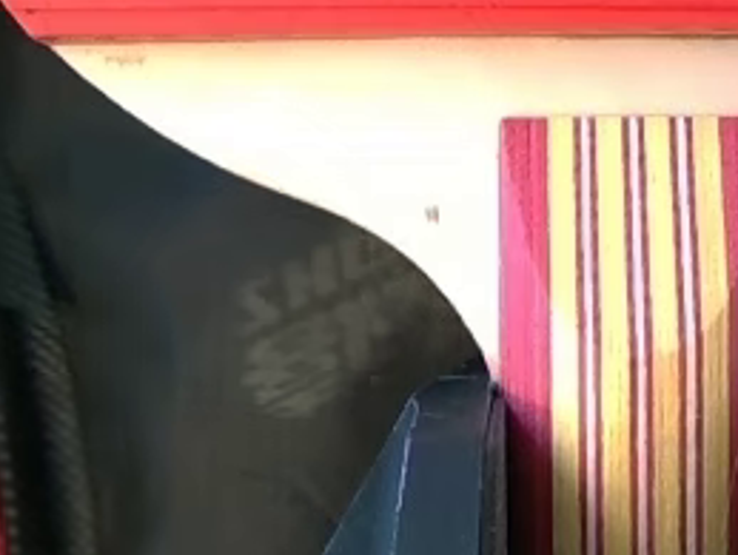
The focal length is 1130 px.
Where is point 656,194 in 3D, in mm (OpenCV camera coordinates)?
(26, -8, 101)

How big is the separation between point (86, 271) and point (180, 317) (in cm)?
1.2

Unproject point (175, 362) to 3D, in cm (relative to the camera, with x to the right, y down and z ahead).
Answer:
(-2.1, 1.0, 12.9)

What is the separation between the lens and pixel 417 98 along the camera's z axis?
0.351ft

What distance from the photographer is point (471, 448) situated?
0.09 m

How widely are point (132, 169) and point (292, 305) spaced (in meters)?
0.02

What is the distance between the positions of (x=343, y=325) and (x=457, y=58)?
0.03m

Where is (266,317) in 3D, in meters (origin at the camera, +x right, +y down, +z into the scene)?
(-0.011, 0.004, 0.127)

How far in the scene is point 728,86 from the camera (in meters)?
0.10

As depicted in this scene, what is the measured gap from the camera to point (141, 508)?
129mm

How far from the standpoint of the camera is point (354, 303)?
0.407 ft

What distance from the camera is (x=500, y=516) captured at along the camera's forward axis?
9.5 centimetres

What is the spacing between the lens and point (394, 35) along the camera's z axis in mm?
106

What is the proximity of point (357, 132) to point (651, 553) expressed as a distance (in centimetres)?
4.8

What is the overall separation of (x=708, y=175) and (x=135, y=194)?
0.07 meters

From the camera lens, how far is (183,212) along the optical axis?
0.13 metres

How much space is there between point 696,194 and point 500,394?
2.6cm

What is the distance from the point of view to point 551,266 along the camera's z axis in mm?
103
